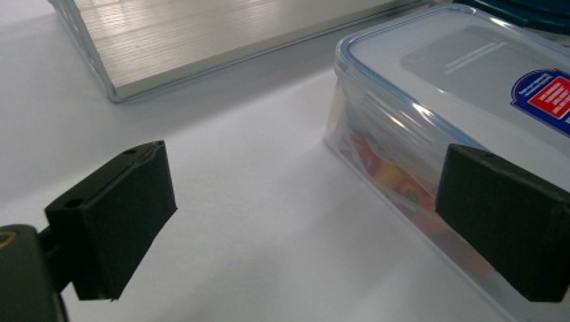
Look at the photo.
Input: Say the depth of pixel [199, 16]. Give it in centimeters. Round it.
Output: around 26 centimeters
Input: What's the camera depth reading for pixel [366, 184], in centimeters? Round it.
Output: around 18 centimeters
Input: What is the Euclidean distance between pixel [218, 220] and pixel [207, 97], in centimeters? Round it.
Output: around 10 centimeters
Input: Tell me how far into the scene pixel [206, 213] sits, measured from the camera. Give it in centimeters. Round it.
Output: around 16 centimeters
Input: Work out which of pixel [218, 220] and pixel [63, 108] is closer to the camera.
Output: pixel [218, 220]
